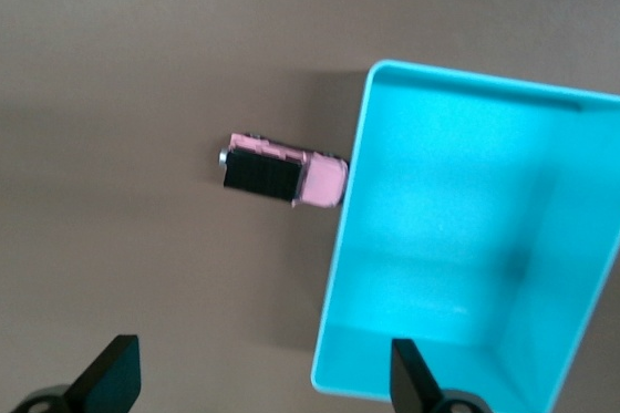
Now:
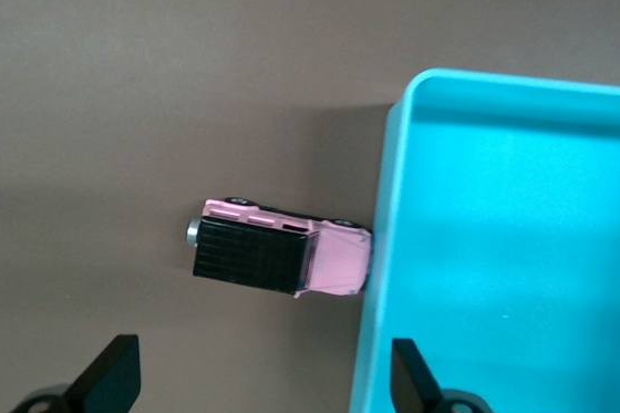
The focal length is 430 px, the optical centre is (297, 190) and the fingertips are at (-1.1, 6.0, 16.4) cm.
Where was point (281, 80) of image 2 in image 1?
[288, 48]
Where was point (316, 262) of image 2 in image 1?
[307, 183]
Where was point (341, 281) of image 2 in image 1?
[324, 196]
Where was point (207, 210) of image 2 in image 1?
[233, 143]
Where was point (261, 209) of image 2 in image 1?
[270, 142]
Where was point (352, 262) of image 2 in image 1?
[333, 183]
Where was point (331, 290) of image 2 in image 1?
[317, 202]
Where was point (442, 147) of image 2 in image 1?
[398, 108]
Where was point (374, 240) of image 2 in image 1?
[349, 168]
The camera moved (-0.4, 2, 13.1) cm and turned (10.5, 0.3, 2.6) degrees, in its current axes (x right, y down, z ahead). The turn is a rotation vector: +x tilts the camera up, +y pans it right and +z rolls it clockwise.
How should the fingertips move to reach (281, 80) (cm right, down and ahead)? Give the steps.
In image 1: (288, 48)
Lens distortion: small
Corrected for the turn = (288, 48) rotated by (-10.5, -0.3, -2.6) degrees = (282, 132)
Shift in y = 132 − 80 = 52 px
Pixels from centre = 132 − 190 = -58 px
Depth = (focal length × move down − pixels from centre × move ahead) ÷ shift = (430 × 2 − (-58) × 13.1) ÷ 52 = (860 − (-759.8)) ÷ 52 = 1619.8 ÷ 52 = 31.1 cm
Right of the camera = (x − centre x) × depth ÷ focal length = (281 − 297) × 31.1 ÷ 430 = -1.2 cm
Down from the camera = (y − centre y) × depth ÷ focal length = (80 − 190) × 31.1 ÷ 430 = -8.0 cm
Offset = (right, down, depth) − fingertips = (-1.2, -8.0, 31.1) − (-1.1, 6.0, 16.4) = (-0.1, -14.0, 14.7) cm
Between the fingers? no
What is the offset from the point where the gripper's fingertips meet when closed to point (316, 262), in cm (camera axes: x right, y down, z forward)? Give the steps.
In image 1: (307, 183)
Lens distortion: small
Corrected for the turn = (307, 183) rotated by (-10.5, -0.3, -2.6) degrees = (306, 262)
Shift in x = 306 − 316 = -10 px
Pixels from centre = 306 − 297 = 9 px
Depth = (focal length × move right − pixels from centre × move ahead) ÷ shift = (430 × (-0.4) − 9 × 13.1) ÷ (-10) = (-172 − 117.9) ÷ (-10) = -289.9 ÷ (-10) = 29.0 cm
Right of the camera = (x − centre x) × depth ÷ focal length = (316 − 297) × 29.0 ÷ 430 = 1.3 cm
Down from the camera = (y − centre y) × depth ÷ focal length = (262 − 190) × 29.0 ÷ 430 = 4.9 cm
Offset = (right, down, depth) − fingertips = (1.3, 4.9, 29.0) − (-1.1, 6.0, 16.4) = (2.4, -1.1, 12.6) cm
Between the fingers? no
